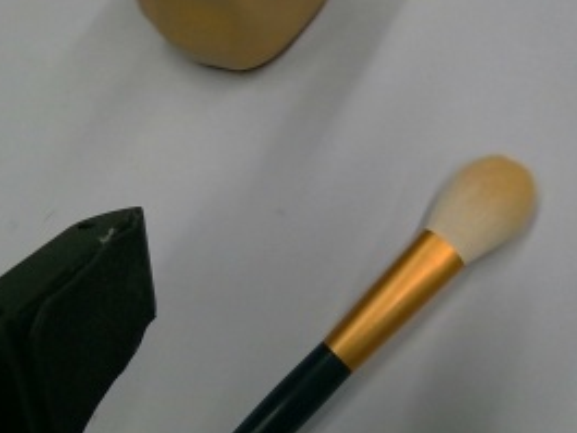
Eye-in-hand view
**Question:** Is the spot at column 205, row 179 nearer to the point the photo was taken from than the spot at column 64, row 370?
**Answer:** no

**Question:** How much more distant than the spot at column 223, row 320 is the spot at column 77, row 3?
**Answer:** roughly 0.079 m

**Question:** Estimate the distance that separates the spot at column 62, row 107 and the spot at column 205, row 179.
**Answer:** roughly 0.079 m

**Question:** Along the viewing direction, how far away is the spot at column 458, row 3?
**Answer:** roughly 0.177 m

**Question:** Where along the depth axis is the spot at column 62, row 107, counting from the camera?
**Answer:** roughly 0.207 m

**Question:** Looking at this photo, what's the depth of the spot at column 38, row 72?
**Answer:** roughly 0.218 m

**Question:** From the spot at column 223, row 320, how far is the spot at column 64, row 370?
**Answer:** roughly 0.085 m

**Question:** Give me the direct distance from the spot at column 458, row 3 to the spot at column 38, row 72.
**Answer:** roughly 0.179 m

